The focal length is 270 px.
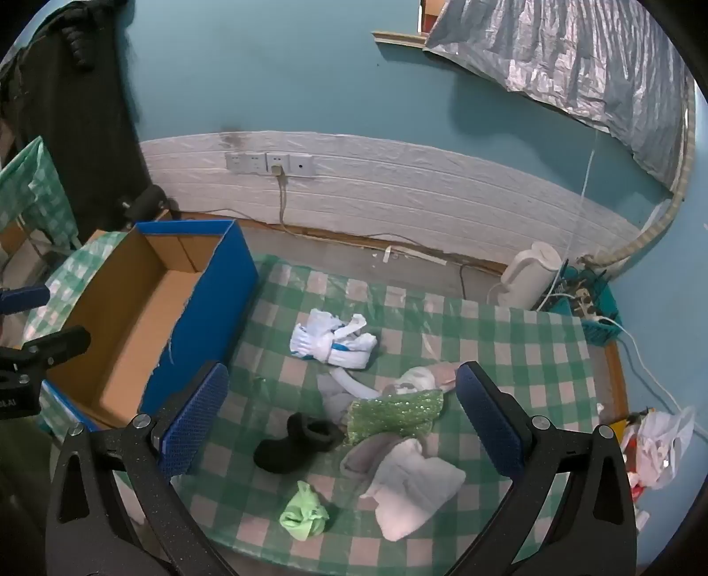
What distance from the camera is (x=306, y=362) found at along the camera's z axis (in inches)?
13.50

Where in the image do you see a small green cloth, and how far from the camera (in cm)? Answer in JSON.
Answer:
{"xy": [303, 516], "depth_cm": 19.8}

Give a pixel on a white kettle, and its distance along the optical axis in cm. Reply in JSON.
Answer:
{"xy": [529, 277], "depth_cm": 69.5}

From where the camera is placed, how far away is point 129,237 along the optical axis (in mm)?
352

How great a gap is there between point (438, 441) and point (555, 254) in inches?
28.56

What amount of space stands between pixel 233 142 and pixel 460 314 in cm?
88.5

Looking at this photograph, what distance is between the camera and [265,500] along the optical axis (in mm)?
225

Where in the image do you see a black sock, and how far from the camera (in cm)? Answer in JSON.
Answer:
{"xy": [292, 443], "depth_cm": 25.0}

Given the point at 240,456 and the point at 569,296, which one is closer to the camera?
the point at 240,456

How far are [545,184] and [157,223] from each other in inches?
38.94

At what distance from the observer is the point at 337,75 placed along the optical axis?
0.577 m

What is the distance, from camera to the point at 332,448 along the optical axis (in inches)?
10.90

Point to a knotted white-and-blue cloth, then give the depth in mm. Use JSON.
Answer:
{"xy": [332, 344], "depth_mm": 325}

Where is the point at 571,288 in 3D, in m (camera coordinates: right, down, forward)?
(0.860, 0.006, 0.762)

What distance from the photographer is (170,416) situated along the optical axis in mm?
65

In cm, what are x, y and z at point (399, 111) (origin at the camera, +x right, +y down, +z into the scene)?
(15.6, -47.7, 62.5)

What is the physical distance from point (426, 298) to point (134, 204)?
1167 mm

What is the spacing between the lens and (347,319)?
0.384m

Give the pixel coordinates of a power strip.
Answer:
[584, 310]

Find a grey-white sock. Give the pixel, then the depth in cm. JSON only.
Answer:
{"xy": [407, 483], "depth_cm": 20.9}

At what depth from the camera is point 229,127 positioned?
2.489 feet

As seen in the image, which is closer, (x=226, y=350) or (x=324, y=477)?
(x=324, y=477)

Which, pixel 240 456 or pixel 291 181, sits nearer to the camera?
pixel 240 456
